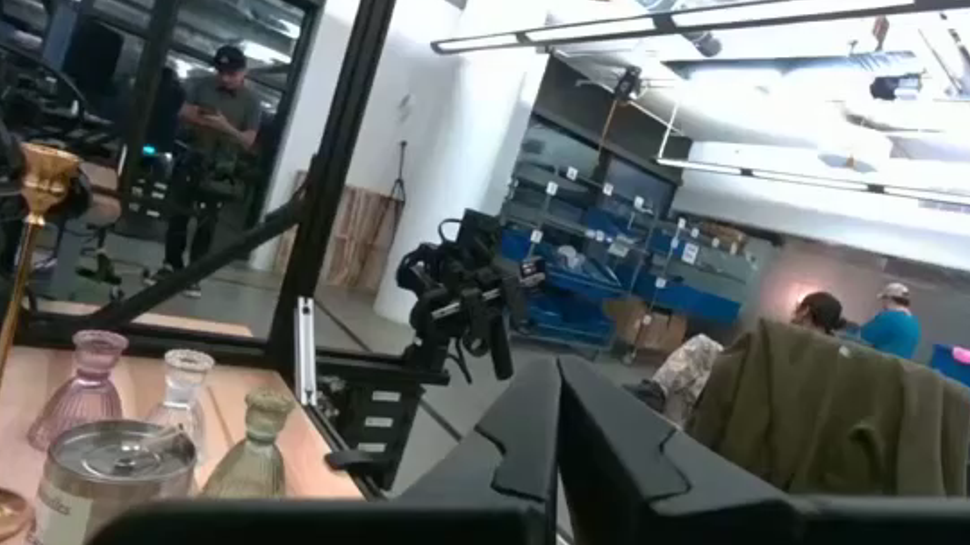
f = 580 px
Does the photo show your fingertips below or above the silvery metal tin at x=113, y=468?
above
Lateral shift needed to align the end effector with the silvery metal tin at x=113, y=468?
left by 9.2 inches
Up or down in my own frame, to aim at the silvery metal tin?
down
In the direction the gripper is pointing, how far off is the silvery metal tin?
6.8 inches
